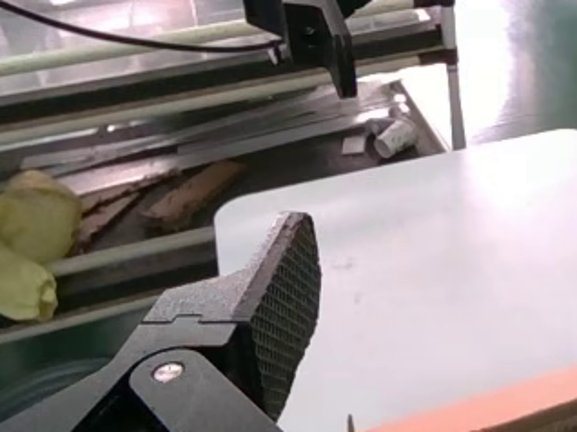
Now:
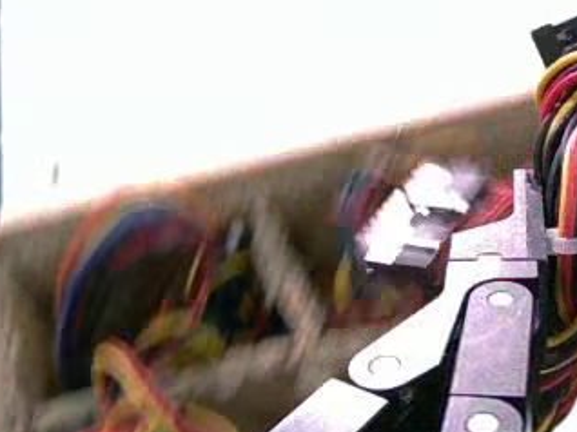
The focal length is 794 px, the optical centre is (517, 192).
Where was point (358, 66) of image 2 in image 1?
[518, 323]
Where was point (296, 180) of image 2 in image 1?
[561, 426]
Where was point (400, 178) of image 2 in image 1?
out of view
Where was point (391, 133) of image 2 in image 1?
out of view
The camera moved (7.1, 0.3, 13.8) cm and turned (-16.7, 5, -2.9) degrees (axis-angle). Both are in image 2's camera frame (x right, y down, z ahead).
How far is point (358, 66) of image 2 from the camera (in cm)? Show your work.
Match in image 1: (518, 323)
Lens distortion: small
Without the rotation = (518, 323) rotated by (16.7, -5, 2.9) degrees = (448, 88)
Disparity in x = 448 - 358 = 90 px
Pixels from centre = 448 - 517 = -69 px
Depth = (focal length * move right - pixels from centre * move ahead) / disparity = (794 * 7.1 - (-69) * 13.8) / 90 = (5637.4 - (-952.2)) / 90 = 6589.6 / 90 = 73.2 cm
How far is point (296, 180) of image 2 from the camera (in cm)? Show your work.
Match in image 1: (561, 426)
Lens distortion: small
Without the rotation = (561, 426) rotated by (16.7, -5, 2.9) degrees = (485, 188)
Disparity in x = 485 - 296 = 189 px
Pixels from centre = 485 - 517 = -32 px
Depth = (focal length * move right - pixels from centre * move ahead) / disparity = (794 * 7.1 - (-32) * 13.8) / 189 = (5637.4 - (-441.6)) / 189 = 6079 / 189 = 32.2 cm
